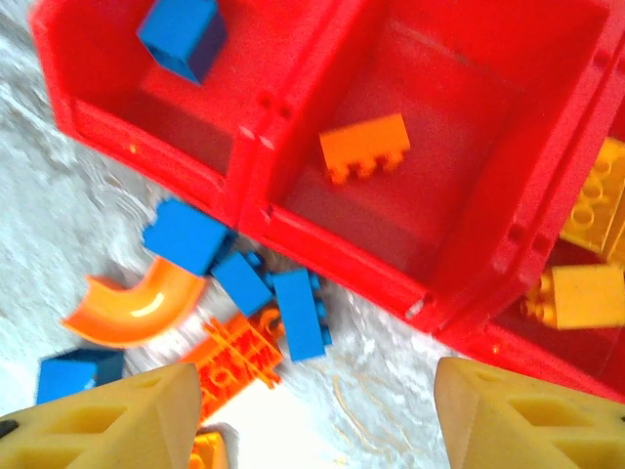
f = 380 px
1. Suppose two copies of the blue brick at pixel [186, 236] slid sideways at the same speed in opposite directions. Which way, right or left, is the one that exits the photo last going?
right
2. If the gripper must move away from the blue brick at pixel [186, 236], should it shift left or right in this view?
right
